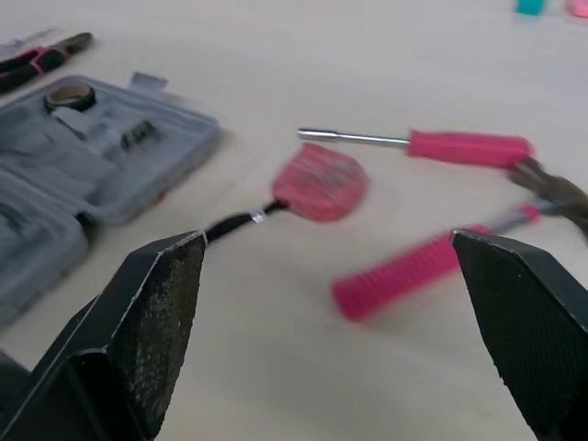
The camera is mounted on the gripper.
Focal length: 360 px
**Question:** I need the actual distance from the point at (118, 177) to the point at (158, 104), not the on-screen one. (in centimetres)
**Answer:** 8.9cm

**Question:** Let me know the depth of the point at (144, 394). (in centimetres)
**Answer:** 6.3cm

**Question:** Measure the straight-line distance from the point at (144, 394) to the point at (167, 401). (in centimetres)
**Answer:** 1.1cm

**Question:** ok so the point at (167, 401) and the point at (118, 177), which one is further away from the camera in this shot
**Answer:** the point at (118, 177)

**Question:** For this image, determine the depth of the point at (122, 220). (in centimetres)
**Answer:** 23.8cm

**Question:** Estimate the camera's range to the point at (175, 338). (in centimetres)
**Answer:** 7.7cm

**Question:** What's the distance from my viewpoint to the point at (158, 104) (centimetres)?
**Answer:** 31.4cm

